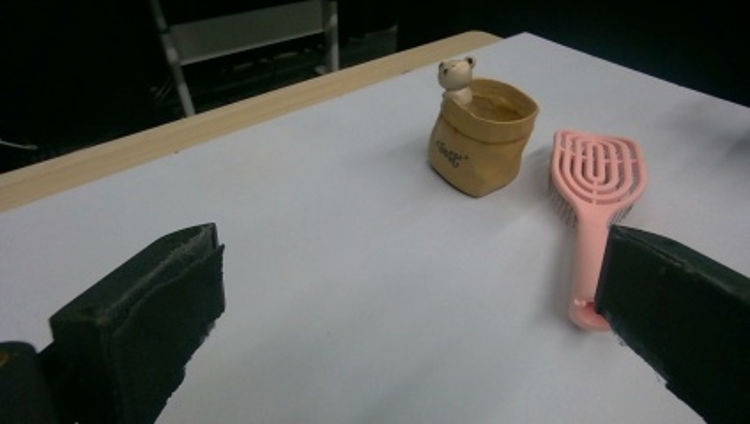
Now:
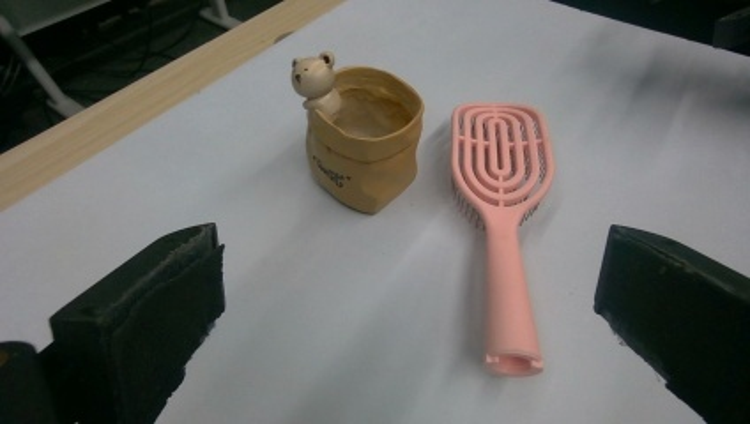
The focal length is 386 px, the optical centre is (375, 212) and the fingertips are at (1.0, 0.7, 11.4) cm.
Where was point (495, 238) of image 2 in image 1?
[587, 225]
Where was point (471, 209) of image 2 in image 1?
[564, 207]
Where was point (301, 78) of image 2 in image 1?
[448, 72]
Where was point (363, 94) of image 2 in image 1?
[484, 102]
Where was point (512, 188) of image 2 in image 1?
[605, 191]
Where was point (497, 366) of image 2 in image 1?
[583, 315]
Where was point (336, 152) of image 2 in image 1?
[462, 133]
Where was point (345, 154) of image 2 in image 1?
[470, 134]
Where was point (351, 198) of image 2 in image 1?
[462, 179]
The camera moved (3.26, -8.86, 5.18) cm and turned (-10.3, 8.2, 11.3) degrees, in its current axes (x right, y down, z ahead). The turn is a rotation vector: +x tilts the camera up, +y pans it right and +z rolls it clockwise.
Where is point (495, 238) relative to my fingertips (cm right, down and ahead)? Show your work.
Match in image 1: (587, 225)
Lens distortion: small
With the camera's turn undone = (587, 225) rotated by (10.3, -8.2, -11.3) degrees = (515, 122)
Shift in y = 122 - 238 = -116 px
Pixels from centre = 122 - 212 = -90 px
Depth = (focal length × move down - pixels from centre × move ahead) / shift = (386 × (-8.86) - (-90) × 5.18) / (-116) = (-3419.96 - (-466.2)) / (-116) = -2953.76 / (-116) = 25.5 cm
Right of the camera = (x - centre x) × depth / focal length = (495 - 375) × 25.5 / 386 = 7.9 cm
Down from the camera = (y - centre y) × depth / focal length = (238 - 212) × 25.5 / 386 = 1.7 cm
Offset = (right, down, depth) - fingertips = (7.9, 1.7, 25.5) - (1.0, 0.7, 11.4) = (6.9, 1.0, 14.1) cm
Would closing now pinch that exact spot? no
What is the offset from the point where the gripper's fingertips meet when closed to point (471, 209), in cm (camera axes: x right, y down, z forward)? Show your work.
Match in image 1: (564, 207)
Lens distortion: small
With the camera's turn undone = (564, 207) rotated by (10.3, -8.2, -11.3) degrees = (493, 108)
Shift in y = 108 - 209 = -101 px
Pixels from centre = 108 - 212 = -104 px
Depth = (focal length × move down - pixels from centre × move ahead) / shift = (386 × (-8.86) - (-104) × 5.18) / (-101) = (-3419.96 - (-538.72)) / (-101) = -2881.24 / (-101) = 28.5 cm
Right of the camera = (x - centre x) × depth / focal length = (471 - 375) × 28.5 / 386 = 7.1 cm
Down from the camera = (y - centre y) × depth / focal length = (209 - 212) × 28.5 / 386 = -0.2 cm
Offset = (right, down, depth) - fingertips = (7.1, -0.2, 28.5) - (1.0, 0.7, 11.4) = (6.1, -0.9, 17.1) cm
Would closing now pinch that exact spot? no
